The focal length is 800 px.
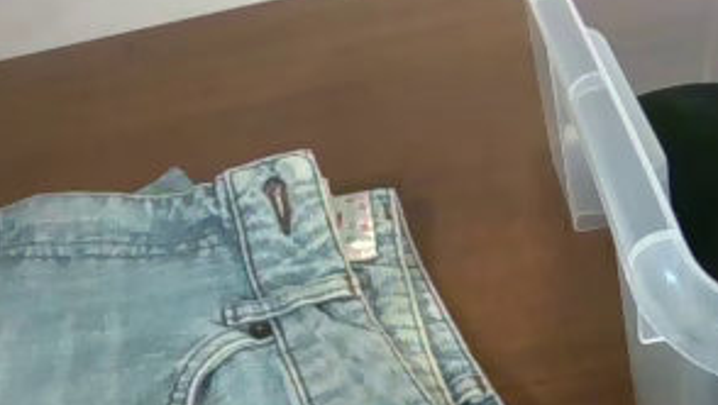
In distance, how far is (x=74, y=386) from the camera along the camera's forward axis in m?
0.285

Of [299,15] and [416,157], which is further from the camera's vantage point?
[299,15]

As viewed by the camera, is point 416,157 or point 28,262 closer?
point 28,262

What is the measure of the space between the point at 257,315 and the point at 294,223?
1.81 inches

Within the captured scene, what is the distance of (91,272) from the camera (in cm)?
32.7

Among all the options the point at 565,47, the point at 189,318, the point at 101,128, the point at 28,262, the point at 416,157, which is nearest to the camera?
the point at 565,47

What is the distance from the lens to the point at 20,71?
625mm

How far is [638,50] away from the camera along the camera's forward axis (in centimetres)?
36.8

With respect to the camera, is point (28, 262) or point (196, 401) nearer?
point (196, 401)

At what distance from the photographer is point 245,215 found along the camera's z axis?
0.334 m

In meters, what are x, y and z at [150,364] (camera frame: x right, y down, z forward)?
(-0.077, 0.060, 0.290)

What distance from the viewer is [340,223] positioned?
1.122 ft

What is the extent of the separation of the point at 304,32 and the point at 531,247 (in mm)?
283

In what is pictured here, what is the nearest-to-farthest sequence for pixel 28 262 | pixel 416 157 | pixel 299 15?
1. pixel 28 262
2. pixel 416 157
3. pixel 299 15

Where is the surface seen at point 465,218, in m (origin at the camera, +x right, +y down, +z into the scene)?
(0.049, 0.008, 0.365)

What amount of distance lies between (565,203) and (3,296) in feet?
0.799

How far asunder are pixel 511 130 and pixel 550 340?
0.482ft

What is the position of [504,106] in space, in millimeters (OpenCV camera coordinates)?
(78, -51, 433)

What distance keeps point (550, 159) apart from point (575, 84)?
20.6cm

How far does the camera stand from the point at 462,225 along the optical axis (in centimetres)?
36.3

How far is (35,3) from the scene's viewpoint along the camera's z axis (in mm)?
625

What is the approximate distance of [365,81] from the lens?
1.606ft

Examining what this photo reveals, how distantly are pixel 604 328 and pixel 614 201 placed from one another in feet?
0.518
